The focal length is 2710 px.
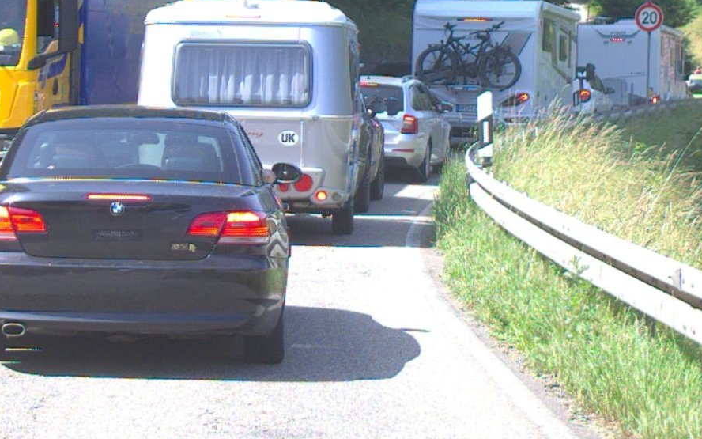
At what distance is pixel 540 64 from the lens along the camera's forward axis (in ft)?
157

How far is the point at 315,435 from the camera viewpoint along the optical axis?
11878mm

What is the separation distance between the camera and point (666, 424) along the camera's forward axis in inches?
446

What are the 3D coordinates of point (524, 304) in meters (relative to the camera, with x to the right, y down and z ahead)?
(1.07, 0.52, 16.94)

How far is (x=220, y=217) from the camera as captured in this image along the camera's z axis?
13.7 m

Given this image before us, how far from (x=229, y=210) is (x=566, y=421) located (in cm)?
218

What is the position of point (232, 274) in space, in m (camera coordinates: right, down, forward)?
(-0.60, 0.27, 13.59)

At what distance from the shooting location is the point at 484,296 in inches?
740

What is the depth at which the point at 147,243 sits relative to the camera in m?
13.7

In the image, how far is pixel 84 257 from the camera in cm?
1358

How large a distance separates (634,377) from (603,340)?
51.0 inches

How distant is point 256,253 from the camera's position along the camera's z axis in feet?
44.8

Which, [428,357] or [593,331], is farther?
[428,357]

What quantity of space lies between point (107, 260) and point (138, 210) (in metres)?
0.32

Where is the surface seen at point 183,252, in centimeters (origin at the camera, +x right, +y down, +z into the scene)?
(-84, 17, 1359)

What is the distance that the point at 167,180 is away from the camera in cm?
1389

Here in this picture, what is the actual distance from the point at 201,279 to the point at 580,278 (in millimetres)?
4007

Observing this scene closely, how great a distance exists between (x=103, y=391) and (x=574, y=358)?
8.66 feet

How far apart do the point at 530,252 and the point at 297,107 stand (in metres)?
6.34
